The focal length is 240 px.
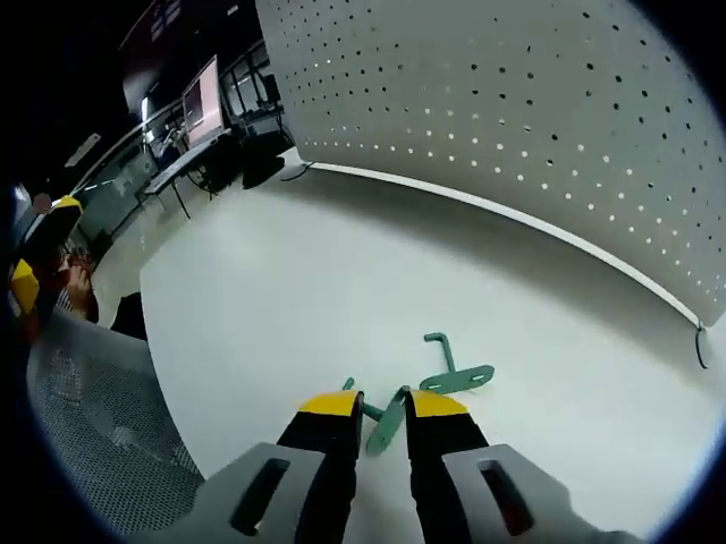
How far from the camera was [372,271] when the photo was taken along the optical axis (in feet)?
0.672

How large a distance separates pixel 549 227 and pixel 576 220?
0.124ft

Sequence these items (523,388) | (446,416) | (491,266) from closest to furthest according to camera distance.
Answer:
(446,416) → (523,388) → (491,266)

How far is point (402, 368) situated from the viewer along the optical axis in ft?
0.481

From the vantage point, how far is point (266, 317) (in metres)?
0.190

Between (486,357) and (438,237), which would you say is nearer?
(486,357)

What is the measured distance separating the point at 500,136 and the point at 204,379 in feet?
1.125

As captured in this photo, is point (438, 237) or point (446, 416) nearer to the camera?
point (446, 416)

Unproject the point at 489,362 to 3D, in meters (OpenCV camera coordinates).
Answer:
(0.073, 0.055, 0.138)

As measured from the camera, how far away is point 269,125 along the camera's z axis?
2052mm

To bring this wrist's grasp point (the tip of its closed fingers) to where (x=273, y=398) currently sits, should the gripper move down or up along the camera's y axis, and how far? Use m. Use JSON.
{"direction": "down", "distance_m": 0.029}

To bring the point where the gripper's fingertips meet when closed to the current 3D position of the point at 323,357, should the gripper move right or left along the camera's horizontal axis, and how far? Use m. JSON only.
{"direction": "left", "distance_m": 0.049}

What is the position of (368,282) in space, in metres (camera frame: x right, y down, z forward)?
(-0.008, 0.004, 0.198)

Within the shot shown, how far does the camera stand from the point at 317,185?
33.6 centimetres

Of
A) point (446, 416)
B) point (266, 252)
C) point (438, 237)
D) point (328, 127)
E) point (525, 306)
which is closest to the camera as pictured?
point (446, 416)

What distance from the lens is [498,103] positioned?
148mm

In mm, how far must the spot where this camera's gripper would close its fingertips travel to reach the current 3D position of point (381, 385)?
20

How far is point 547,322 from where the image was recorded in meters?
0.145

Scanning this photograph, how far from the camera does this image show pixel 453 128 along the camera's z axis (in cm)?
19.7

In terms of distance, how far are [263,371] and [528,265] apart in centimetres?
23.4

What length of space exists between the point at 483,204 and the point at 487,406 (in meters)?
0.210

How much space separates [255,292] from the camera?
21.1 centimetres

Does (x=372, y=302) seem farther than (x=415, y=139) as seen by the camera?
No

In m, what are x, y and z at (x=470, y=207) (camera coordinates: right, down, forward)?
(0.102, -0.078, 0.244)

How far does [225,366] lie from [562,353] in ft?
0.861

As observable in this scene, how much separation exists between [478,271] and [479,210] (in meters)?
0.091

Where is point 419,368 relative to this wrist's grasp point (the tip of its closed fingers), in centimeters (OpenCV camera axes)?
(1.5, 0.3, 1.7)
